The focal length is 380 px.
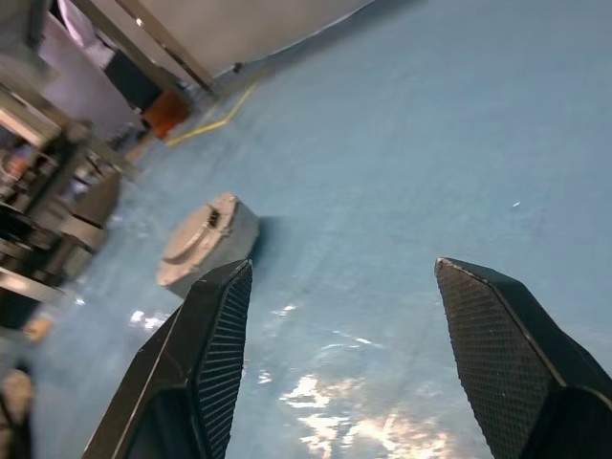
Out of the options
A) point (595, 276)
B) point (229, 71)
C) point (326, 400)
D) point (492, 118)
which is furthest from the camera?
point (229, 71)

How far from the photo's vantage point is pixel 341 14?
1.879ft

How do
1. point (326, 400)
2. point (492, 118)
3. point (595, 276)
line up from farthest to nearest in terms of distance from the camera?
1. point (492, 118)
2. point (326, 400)
3. point (595, 276)

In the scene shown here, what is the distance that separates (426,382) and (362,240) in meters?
0.102

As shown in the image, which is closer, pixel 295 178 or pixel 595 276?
pixel 595 276

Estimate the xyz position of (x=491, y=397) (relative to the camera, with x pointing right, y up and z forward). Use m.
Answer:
(0.038, -0.033, 0.074)

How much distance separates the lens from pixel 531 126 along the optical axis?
209 mm

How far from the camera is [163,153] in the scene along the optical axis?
84.4 cm

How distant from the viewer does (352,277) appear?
228 mm

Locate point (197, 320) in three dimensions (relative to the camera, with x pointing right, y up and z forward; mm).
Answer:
(-20, -17, 71)

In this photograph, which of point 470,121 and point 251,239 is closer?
point 470,121

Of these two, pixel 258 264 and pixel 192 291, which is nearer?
pixel 192 291

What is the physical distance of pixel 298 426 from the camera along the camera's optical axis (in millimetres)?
187

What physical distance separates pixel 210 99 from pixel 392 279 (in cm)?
75.9

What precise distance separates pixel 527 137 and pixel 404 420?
0.163m

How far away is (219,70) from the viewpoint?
2.893 feet

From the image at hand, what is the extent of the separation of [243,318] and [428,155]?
204mm

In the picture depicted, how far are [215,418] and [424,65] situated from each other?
0.341 meters

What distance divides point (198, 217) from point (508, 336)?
0.272m

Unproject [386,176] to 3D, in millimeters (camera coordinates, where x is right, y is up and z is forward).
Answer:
(61, 38, 269)

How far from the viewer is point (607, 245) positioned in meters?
0.144

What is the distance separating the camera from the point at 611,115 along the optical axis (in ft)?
0.586

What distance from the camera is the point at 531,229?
171 millimetres
